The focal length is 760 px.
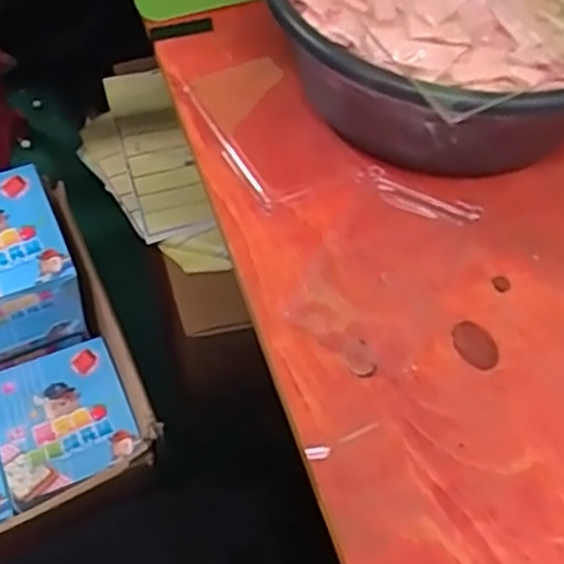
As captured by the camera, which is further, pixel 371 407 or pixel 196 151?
pixel 196 151

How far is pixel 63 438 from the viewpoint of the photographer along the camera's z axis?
0.789 meters

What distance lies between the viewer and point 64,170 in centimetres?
135.6

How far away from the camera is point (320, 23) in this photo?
47.7 cm

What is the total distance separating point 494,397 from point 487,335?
0.133 feet

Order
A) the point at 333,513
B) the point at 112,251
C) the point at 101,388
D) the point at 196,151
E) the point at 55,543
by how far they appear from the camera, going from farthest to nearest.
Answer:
the point at 112,251 → the point at 101,388 → the point at 55,543 → the point at 196,151 → the point at 333,513

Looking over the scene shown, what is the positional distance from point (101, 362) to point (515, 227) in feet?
1.718

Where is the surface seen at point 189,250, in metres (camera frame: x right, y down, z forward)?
(-0.115, -0.039, 0.926)

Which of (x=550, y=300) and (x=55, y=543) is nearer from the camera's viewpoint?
(x=550, y=300)

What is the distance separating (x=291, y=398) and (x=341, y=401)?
0.027m

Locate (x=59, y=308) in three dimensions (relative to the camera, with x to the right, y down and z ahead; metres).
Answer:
(-0.245, 0.030, 0.818)

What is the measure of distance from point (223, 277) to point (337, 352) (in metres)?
0.484

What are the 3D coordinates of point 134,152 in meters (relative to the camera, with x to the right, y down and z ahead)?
(-0.207, -0.180, 1.037)

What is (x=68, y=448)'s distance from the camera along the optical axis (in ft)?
2.570

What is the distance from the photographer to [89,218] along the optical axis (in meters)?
1.353

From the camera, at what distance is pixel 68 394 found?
82.0cm

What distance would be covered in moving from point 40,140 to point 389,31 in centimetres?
99.9

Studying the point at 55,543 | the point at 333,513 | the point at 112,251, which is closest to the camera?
the point at 333,513

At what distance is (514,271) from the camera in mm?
488

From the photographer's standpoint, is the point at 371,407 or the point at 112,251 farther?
the point at 112,251

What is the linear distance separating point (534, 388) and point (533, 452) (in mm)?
39

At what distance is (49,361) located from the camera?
33.11 inches

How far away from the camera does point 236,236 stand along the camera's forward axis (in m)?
0.479
